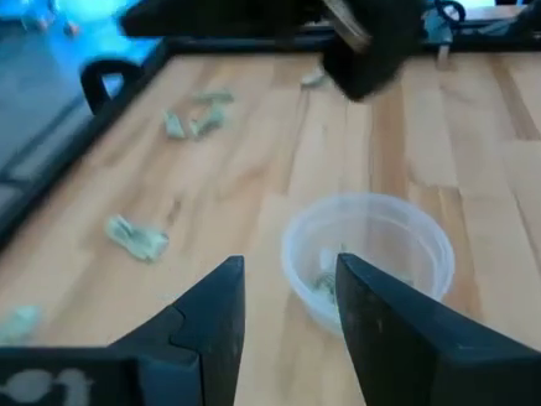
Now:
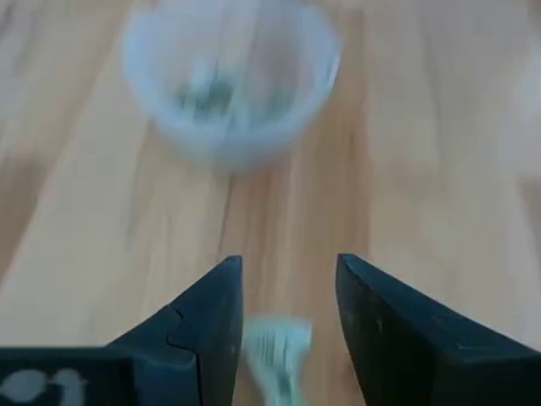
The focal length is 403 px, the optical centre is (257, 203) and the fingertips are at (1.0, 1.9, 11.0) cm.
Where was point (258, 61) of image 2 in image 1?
[377, 244]
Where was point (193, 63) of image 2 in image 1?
[321, 250]
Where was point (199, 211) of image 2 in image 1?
[338, 379]
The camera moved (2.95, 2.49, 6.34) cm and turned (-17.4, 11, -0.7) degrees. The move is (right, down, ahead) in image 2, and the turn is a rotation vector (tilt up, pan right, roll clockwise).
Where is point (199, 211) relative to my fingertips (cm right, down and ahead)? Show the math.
In image 1: (338, 379)
Lens distortion: small
Without the rotation = (338, 379) rotated by (17.4, -11, 0.7) degrees = (255, 245)
Parallax in x = 255 - 199 = 56 px
Pixels from centre = 255 - 257 = -2 px
Depth = (focal length * move right - pixels from centre * move ahead) / parallax = (403 * 2.95 - (-2) * 6.34) / 56 = (1188.85 - (-12.68)) / 56 = 1201.53 / 56 = 21.5 cm
Right of the camera = (x - centre x) * depth / focal length = (199 - 257) * 21.5 / 403 = -3.1 cm
Down from the camera = (y - centre y) * depth / focal length = (211 - 203) * 21.5 / 403 = 0.4 cm
From the fingertips = (right, down, depth) - fingertips = (-3.1, 0.4, 21.5) - (1.0, 1.9, 11.0) = (-4.1, -1.5, 10.5) cm
Would closing now pinch that exact spot? no
